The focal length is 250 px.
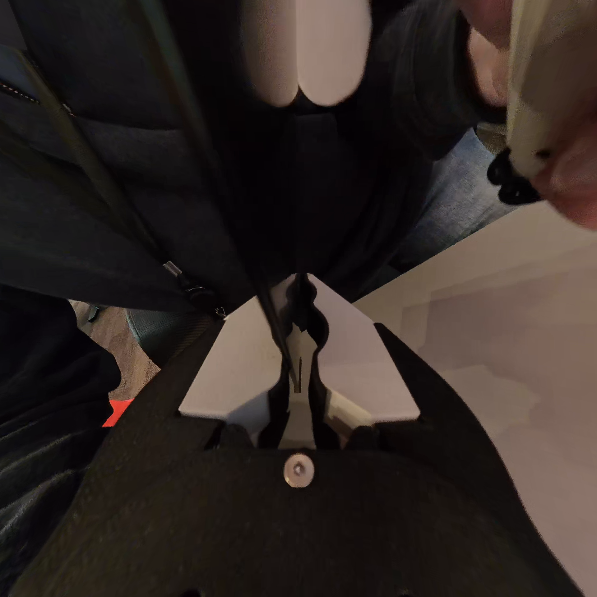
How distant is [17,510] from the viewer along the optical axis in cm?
13.4

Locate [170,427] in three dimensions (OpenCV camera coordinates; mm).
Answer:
(-31, 31, 61)

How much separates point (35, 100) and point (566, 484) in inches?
15.88

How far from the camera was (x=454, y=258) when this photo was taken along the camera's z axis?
25.4 cm

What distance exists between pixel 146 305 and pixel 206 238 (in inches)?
3.76

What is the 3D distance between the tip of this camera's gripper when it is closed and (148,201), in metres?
0.145

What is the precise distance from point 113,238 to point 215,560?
232mm

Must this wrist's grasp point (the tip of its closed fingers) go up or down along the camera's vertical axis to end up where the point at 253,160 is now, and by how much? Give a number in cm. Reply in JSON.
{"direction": "up", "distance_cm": 3.6}

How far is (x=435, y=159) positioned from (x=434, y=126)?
0.128 ft

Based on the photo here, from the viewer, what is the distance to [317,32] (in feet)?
0.262

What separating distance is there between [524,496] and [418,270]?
187 millimetres

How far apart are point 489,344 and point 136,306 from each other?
0.315 m

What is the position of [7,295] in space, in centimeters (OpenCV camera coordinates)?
(-24.6, -0.3, 21.1)

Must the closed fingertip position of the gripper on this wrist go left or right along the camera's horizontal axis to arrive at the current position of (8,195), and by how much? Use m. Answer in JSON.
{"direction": "left", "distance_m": 0.200}

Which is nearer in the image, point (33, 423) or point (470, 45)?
point (470, 45)

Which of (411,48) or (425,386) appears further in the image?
(411,48)

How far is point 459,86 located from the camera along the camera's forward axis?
15.7 cm

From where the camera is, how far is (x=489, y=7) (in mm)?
72

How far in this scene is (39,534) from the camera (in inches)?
5.26

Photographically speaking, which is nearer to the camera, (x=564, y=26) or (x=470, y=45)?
(x=564, y=26)

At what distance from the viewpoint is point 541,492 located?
0.483 feet

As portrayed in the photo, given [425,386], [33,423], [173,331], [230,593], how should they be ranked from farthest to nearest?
[173,331]
[33,423]
[425,386]
[230,593]

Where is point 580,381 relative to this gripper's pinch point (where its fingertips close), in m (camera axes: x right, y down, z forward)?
(0.187, 0.070, 0.013)

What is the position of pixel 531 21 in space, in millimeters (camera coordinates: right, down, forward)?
(43, -51, 46)

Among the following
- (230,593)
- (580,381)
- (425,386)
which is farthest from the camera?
(580,381)

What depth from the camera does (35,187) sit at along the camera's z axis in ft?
0.578

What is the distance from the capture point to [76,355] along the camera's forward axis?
252 mm
